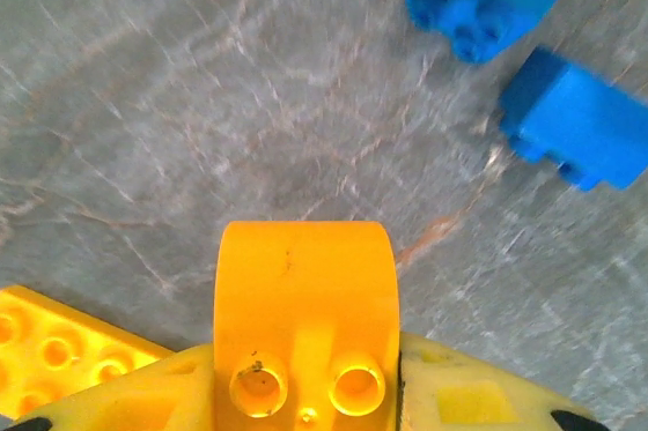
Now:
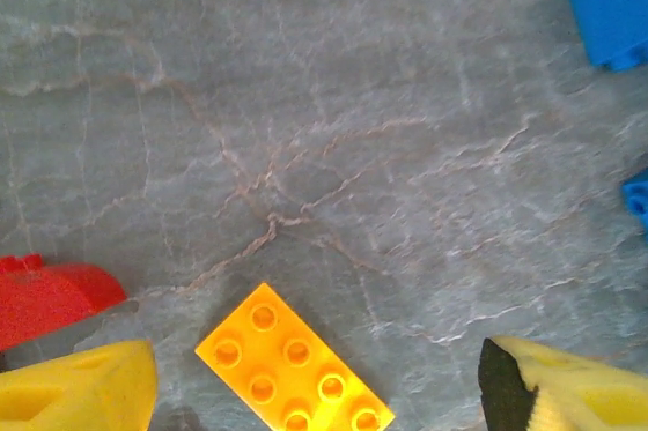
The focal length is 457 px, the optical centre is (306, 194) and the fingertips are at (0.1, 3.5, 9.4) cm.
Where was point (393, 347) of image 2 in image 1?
[194, 301]
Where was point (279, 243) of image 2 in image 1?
[19, 237]
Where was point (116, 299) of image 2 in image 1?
out of view
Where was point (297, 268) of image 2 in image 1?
[51, 256]
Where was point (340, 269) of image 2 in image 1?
[99, 238]
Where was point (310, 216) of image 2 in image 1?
[42, 193]
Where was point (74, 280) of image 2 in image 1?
out of view
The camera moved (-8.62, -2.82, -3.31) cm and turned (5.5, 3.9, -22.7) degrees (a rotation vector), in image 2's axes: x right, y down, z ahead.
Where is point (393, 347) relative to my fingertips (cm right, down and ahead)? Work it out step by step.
Match in image 1: (194, 301)
Lens distortion: small
Without the rotation = (194, 301) rotated by (-5.5, -3.9, 22.7) degrees = (115, 289)
Parallax in x = 115 - 393 = -278 px
Pixels from centre = 115 - 306 = -191 px
Depth = (focal length * move right - pixels from centre * move ahead) / parallax = (457 * (-8.62) - (-191) * (-3.31)) / (-278) = (-3939.34 - 632.21) / (-278) = -4571.55 / (-278) = 16.4 cm
Right of the camera = (x - centre x) * depth / focal length = (393 - 306) * 16.4 / 457 = 3.1 cm
Down from the camera = (y - centre y) * depth / focal length = (347 - 194) * 16.4 / 457 = 5.5 cm
Offset = (right, down, depth) - fingertips = (3.1, 5.5, 16.4) - (0.1, 3.5, 9.4) = (3.0, 2.0, 7.0) cm
Between the fingers? no
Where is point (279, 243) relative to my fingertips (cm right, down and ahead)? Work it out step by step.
Match in image 1: (19, 237)
Lens distortion: small
Without the rotation = (19, 237) rotated by (-5.5, -3.9, 22.7) degrees = (-29, 157)
Parallax in x = -29 - 279 = -308 px
Pixels from centre = -29 - 306 = -335 px
Depth = (focal length * move right - pixels from centre * move ahead) / parallax = (457 * (-8.62) - (-335) * (-3.31)) / (-308) = (-3939.34 - 1108.85) / (-308) = -5048.19 / (-308) = 16.4 cm
Right of the camera = (x - centre x) * depth / focal length = (279 - 306) * 16.4 / 457 = -1.0 cm
Down from the camera = (y - centre y) * depth / focal length = (243 - 194) * 16.4 / 457 = 1.8 cm
Offset = (right, down, depth) - fingertips = (-1.0, 1.8, 16.4) - (0.1, 3.5, 9.4) = (-1.1, -1.7, 7.0) cm
Between the fingers? no
